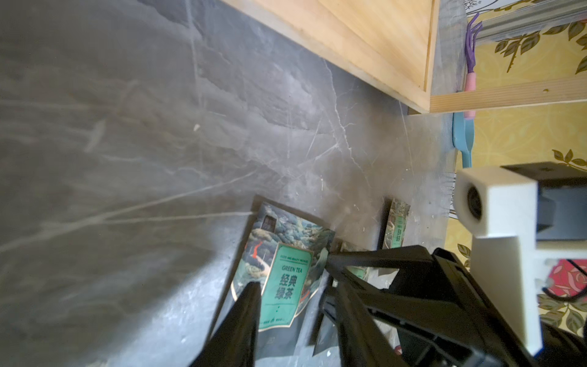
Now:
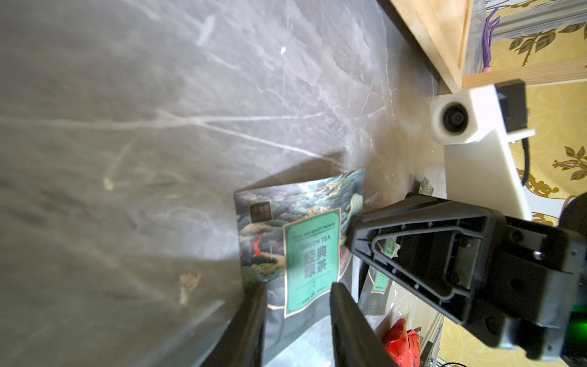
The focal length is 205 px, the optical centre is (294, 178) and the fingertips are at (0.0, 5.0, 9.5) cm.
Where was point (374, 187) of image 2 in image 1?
[330, 222]
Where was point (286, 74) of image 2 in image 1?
[203, 148]
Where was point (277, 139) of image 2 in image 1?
[197, 211]
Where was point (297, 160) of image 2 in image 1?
[225, 223]
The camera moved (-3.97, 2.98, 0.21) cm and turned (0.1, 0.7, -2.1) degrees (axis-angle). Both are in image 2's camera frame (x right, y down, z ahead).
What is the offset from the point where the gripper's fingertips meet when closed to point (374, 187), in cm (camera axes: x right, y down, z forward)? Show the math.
In image 1: (330, 222)
Lens distortion: small
Without the rotation = (330, 222) rotated by (-0.1, -0.7, 2.1) degrees = (326, 224)
Shift in x = 326 - 374 = -48 px
Pixels from centre = 326 - 294 = 32 px
Depth = (focal length * move right - pixels from centre * move ahead) / shift = (205 * (-3.97) - 32 * 0.21) / (-48) = (-813.85 - 6.72) / (-48) = -820.57 / (-48) = 17.1 cm
Right of the camera = (x - centre x) * depth / focal length = (374 - 294) * 17.1 / 205 = 6.7 cm
Down from the camera = (y - centre y) * depth / focal length = (187 - 178) * 17.1 / 205 = 0.8 cm
Offset = (right, down, depth) - fingertips = (6.7, 0.8, 17.1) - (0.0, 5.0, 9.5) = (6.7, -4.2, 7.6) cm
Between the fingers? no
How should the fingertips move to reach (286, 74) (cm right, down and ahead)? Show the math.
In image 1: (203, 148)
Lens distortion: small
Without the rotation = (203, 148) rotated by (-0.1, -0.7, 2.1) degrees = (201, 145)
Shift in x = 201 - 286 = -85 px
Pixels from centre = 201 - 294 = -93 px
Depth = (focal length * move right - pixels from centre * move ahead) / shift = (205 * (-3.97) - (-93) * 0.21) / (-85) = (-813.85 - (-19.53)) / (-85) = -794.32 / (-85) = 9.3 cm
Right of the camera ~ -0.4 cm
Down from the camera ~ -4.4 cm
Offset = (right, down, depth) - fingertips = (-0.4, -4.4, 9.3) - (0.0, 5.0, 9.5) = (-0.4, -9.4, -0.2) cm
Between the fingers? no
